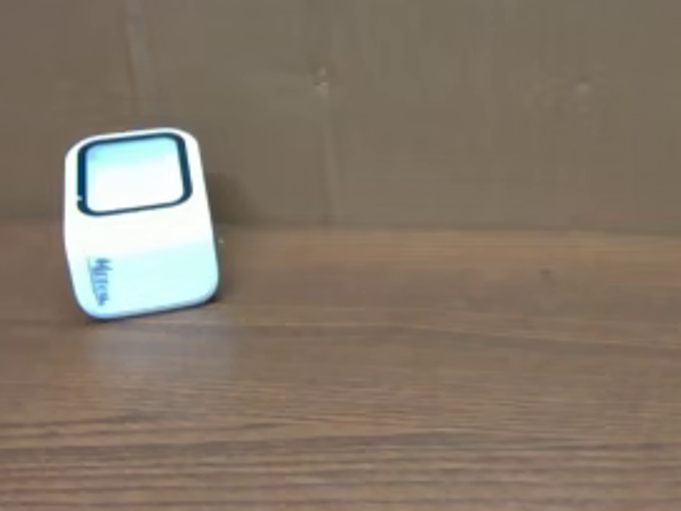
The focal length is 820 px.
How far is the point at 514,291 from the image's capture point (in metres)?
0.536

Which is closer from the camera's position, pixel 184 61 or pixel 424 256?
pixel 424 256

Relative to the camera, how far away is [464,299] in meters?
0.531

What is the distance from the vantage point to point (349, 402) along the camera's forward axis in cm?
44.0

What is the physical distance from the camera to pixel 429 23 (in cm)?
57.6

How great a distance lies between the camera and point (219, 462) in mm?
404

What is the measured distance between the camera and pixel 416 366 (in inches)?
18.28

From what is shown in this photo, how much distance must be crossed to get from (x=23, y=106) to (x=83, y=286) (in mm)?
229

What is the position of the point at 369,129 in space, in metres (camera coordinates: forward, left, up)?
(0.622, -0.024, 0.096)

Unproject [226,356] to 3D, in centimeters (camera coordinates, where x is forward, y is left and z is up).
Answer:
(49.2, 6.5, -6.0)

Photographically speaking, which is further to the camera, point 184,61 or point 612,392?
point 184,61

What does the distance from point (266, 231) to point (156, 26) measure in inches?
6.87

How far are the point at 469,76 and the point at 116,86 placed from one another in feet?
0.910

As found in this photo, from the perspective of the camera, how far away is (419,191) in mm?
633

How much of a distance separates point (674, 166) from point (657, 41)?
0.306ft

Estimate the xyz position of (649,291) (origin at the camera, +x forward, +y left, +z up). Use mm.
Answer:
(517, -205, -24)

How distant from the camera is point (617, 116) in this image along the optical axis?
0.570 m

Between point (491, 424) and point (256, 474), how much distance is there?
4.69 inches

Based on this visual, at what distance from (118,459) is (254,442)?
6.6 centimetres

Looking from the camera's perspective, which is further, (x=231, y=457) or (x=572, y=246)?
(x=572, y=246)

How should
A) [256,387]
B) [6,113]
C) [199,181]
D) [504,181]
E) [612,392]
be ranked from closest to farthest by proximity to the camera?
[612,392]
[256,387]
[199,181]
[504,181]
[6,113]

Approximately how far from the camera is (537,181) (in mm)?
606

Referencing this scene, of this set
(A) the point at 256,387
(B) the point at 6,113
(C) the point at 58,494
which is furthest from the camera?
(B) the point at 6,113
